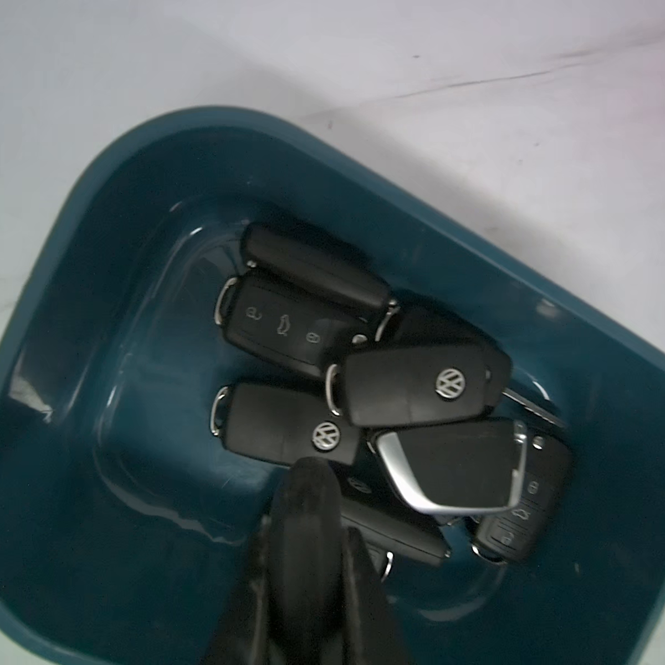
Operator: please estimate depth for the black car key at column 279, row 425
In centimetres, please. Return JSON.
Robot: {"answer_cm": 15.8}
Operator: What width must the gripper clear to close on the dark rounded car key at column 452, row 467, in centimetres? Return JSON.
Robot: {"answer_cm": 3.7}
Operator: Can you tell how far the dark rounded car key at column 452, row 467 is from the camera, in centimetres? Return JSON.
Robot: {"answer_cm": 15.9}
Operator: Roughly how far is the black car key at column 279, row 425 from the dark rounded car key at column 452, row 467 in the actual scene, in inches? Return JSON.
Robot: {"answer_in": 3.0}
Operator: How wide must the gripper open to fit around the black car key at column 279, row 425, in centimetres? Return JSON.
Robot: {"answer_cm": 3.0}
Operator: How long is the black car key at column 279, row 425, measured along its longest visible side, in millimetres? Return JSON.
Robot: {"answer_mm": 67}
